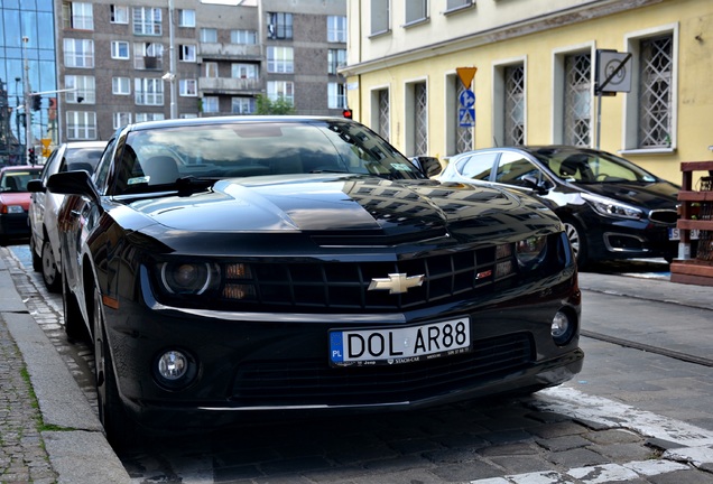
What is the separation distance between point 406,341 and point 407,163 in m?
2.16

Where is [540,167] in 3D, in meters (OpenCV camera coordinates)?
(2.39, -0.97, 13.04)

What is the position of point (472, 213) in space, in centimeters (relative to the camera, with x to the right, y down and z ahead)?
(48, -12, 412)

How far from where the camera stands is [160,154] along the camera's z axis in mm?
5223

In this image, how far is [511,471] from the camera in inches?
145

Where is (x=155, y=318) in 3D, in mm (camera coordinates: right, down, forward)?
(-724, 276, 3619)

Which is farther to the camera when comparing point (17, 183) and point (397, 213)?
point (17, 183)

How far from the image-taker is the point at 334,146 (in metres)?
5.53

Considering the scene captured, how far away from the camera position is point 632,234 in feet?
37.9

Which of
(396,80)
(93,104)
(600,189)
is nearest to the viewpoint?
(600,189)

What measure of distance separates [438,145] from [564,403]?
2295cm

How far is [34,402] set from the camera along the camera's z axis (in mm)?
4516

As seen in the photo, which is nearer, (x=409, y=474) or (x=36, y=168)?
(x=409, y=474)

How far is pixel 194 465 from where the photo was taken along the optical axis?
389 centimetres

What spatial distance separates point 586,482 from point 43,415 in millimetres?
2261

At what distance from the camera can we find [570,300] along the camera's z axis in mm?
4238

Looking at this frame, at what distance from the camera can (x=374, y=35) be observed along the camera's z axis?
30500 millimetres

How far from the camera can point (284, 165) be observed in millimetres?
5273

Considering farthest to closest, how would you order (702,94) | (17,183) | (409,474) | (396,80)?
1. (396,80)
2. (17,183)
3. (702,94)
4. (409,474)

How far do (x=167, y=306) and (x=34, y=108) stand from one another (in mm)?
54228

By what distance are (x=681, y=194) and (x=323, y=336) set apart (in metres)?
7.37

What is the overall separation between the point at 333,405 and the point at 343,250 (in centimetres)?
57

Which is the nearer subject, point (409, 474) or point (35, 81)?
point (409, 474)
